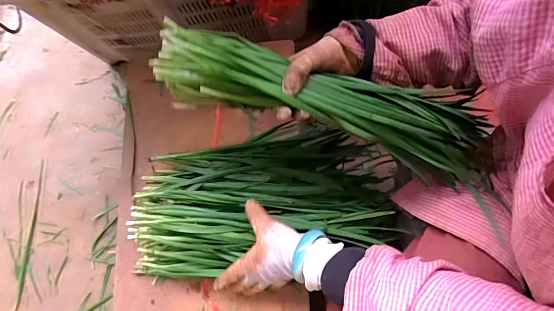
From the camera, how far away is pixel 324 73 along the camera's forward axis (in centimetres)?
37.4

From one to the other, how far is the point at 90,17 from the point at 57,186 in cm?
43.5

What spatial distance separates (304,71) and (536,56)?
194mm

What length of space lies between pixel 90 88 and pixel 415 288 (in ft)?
3.045

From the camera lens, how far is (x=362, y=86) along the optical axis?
0.369 metres

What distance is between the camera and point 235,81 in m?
0.355

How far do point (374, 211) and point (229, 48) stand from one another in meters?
0.295

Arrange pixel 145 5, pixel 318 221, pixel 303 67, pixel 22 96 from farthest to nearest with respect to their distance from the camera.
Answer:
1. pixel 22 96
2. pixel 145 5
3. pixel 318 221
4. pixel 303 67

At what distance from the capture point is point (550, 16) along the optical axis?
0.749 feet

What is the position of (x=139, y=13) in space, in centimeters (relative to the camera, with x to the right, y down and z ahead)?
(-28.0, -29.0, 68.8)

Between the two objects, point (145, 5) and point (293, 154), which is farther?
point (145, 5)

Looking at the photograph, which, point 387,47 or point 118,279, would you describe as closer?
point 387,47

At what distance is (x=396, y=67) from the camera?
0.370m

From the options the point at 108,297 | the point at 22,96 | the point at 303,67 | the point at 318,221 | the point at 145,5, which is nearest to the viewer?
the point at 303,67

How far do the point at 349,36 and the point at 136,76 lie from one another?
38.6 centimetres

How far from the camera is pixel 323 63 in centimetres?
36.8

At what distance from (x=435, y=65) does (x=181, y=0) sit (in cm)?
49.9

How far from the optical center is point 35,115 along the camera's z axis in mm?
913

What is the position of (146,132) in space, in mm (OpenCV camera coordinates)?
(-217, -38, 560)

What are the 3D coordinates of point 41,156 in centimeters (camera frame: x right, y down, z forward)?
(-61.6, 0.2, 88.1)

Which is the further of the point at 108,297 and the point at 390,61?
the point at 108,297

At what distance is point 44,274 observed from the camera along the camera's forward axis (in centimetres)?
80.8

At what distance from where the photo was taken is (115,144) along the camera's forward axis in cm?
86.8
